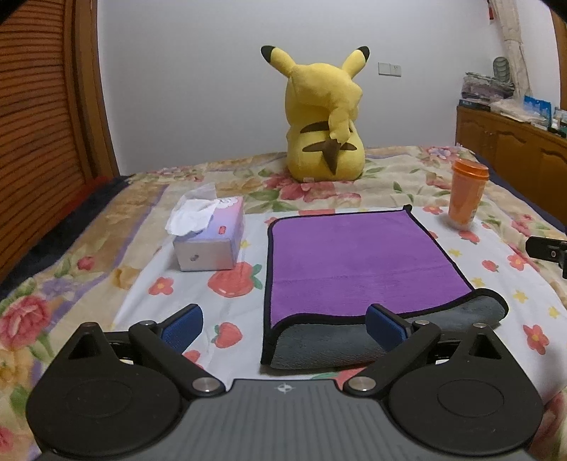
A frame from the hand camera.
<question>Estimate the camera's range to the yellow Pikachu plush located at 324,121. Answer in centimetres.</question>
<answer>66.2 cm or so.</answer>
<question>So which is further, the spot at pixel 448,120 or the bed located at 106,226?</question>
<answer>The spot at pixel 448,120 sits farther back.</answer>
<question>What is the depth value of the orange lidded cup located at 465,193 in centimetres?</question>
<answer>The camera is 41.3 cm from the orange lidded cup located at 465,193.</answer>
<question>Which sits further from the lens, the tissue box located at 209,242 or the spot at pixel 241,227?</question>
<answer>The farther one is the spot at pixel 241,227.</answer>
<question>So how far away from us is the spot at pixel 229,348 in this picture in centimetres?</question>
<answer>About 27.0 cm from the camera.</answer>
<question>What is the distance between the spot at pixel 241,227 and the spot at pixel 339,247, measured point to point in centimetres?</question>
<answer>About 17.4 cm, straight-line.</answer>
<question>depth from camera for the spot at pixel 468,269
Answer in centimetres.</question>
<answer>35.2 cm from the camera.</answer>
